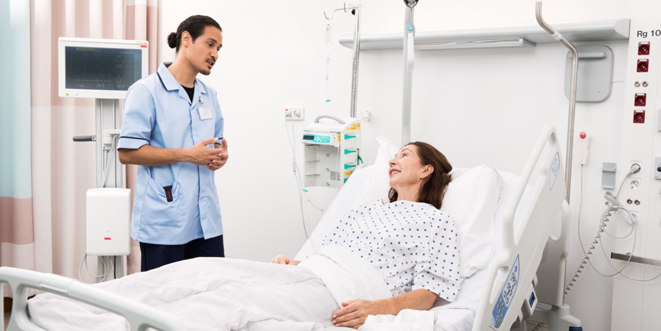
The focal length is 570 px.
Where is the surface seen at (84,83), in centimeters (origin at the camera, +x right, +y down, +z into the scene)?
(-111, -37, 257)

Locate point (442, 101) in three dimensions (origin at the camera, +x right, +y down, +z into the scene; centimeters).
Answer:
(59, -33, 298)

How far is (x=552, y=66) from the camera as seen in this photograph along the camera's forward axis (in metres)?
2.65

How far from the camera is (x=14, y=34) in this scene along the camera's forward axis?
3146mm

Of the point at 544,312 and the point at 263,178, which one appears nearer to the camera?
the point at 544,312

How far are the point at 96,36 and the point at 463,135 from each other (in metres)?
2.28

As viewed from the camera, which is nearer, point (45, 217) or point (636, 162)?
point (636, 162)

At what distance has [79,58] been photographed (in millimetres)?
2559

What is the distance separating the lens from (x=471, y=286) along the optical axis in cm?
203

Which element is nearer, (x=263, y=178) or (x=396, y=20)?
(x=396, y=20)

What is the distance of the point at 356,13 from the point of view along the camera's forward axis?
298cm

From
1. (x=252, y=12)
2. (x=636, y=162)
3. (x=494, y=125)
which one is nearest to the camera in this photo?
(x=636, y=162)

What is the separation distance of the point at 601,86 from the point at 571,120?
220 millimetres

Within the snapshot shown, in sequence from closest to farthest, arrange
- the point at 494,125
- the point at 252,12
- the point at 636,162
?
the point at 636,162 → the point at 494,125 → the point at 252,12

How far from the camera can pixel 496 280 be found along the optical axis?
1.68m

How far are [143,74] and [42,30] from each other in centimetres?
106

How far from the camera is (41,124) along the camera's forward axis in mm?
3270

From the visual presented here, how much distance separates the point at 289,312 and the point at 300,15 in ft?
7.40

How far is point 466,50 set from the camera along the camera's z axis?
2.88 m

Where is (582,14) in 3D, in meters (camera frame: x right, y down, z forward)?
(1.14, -0.68, 2.56)

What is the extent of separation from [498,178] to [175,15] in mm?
2584

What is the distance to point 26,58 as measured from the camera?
315 centimetres

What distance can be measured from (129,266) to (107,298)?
9.01ft
